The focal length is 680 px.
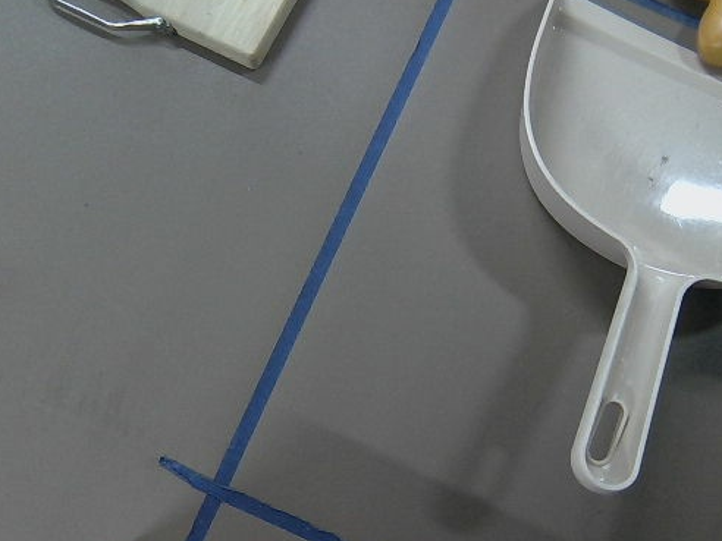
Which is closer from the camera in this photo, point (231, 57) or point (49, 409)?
point (49, 409)

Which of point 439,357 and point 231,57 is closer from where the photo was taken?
point 439,357

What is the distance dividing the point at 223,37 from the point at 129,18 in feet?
0.223

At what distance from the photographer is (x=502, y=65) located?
449 mm

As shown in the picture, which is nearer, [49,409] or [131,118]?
[49,409]

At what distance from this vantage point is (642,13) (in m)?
0.456

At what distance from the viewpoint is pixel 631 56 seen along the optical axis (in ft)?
1.464

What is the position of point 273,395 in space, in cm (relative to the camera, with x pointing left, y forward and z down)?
(5.2, 41.0, 7.5)

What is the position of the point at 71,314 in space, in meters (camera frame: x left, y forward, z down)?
(0.176, 0.421, 0.027)

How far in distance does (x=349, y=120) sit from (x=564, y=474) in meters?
0.256

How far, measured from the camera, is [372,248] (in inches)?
16.79

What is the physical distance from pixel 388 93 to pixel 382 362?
17.4cm

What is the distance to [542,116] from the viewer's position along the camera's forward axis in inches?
17.27

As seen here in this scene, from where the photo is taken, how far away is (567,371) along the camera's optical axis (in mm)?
410

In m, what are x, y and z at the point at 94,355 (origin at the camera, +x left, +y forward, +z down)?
(0.160, 0.416, 0.051)

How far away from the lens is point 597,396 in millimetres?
328

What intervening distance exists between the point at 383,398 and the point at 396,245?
9.5 cm

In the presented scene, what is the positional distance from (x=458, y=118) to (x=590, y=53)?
0.320 ft

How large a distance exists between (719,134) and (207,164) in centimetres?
32.9

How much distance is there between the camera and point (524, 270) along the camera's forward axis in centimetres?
42.2

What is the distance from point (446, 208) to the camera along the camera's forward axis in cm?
43.1
